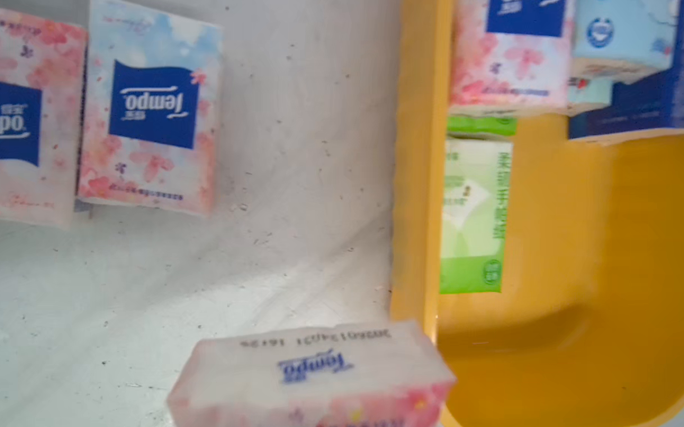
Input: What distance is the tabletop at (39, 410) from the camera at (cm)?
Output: Somewhere near 16.1 cm.
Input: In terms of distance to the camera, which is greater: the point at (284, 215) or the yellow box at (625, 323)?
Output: The yellow box at (625, 323) is the more distant one.
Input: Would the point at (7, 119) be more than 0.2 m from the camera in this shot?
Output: no
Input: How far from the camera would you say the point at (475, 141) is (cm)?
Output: Estimated at 18.8 cm.
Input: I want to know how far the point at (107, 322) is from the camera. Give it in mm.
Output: Close to 169 mm.
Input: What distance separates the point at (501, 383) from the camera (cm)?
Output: It's 21.0 cm away.
